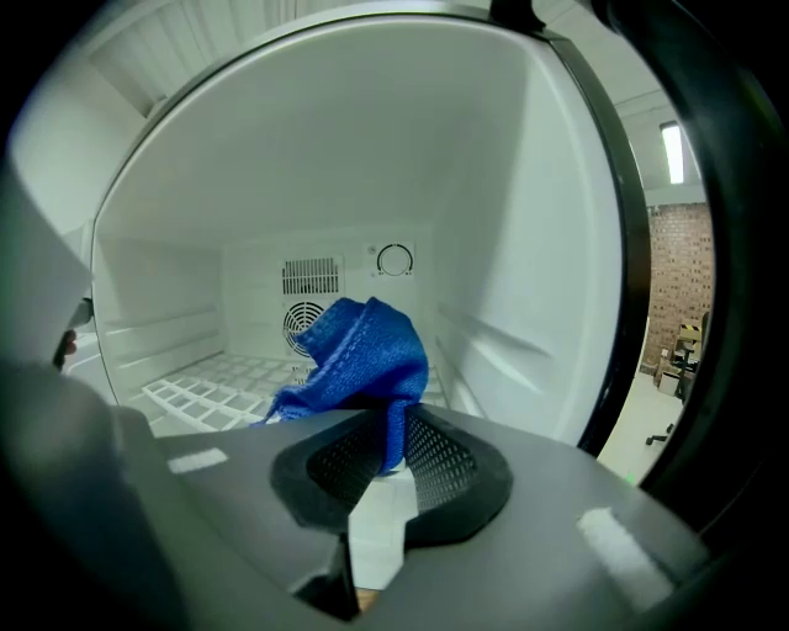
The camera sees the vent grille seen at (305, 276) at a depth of 9.5 inches.
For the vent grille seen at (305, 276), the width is 1.9 inches.
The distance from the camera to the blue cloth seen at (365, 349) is 3.6 inches.
